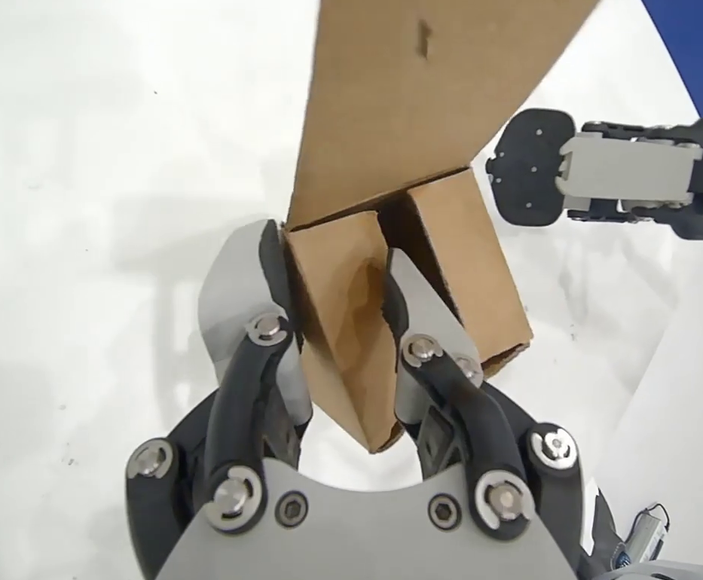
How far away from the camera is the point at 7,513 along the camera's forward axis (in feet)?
0.47

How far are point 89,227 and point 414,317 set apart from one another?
15.0cm

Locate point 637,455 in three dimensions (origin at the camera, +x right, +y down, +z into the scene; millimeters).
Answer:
(1168, 682, 1429)

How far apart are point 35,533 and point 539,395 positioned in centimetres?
28.9

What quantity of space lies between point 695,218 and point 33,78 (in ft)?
0.98

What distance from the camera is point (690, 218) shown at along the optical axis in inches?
5.68

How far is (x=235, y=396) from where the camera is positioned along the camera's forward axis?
0.270ft

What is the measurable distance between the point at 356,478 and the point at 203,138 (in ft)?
0.65

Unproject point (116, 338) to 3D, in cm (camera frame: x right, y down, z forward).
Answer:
(-10.4, 2.1, 16.2)

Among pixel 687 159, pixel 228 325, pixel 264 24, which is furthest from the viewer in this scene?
pixel 264 24

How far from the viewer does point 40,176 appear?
0.493 feet

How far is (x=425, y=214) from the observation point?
12.8 cm

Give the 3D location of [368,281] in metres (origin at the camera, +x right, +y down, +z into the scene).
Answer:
(0.006, -0.003, 0.121)

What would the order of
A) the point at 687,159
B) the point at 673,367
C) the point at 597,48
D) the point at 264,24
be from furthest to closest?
the point at 673,367 > the point at 597,48 > the point at 264,24 > the point at 687,159

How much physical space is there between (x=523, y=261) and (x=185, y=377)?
0.23 m

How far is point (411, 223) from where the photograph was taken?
132 millimetres

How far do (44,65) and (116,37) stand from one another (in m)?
0.03

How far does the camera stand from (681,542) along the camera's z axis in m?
1.54

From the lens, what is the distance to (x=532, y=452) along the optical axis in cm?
7.7

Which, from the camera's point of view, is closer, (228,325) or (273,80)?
(228,325)

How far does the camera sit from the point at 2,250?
0.476ft

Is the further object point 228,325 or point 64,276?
point 64,276
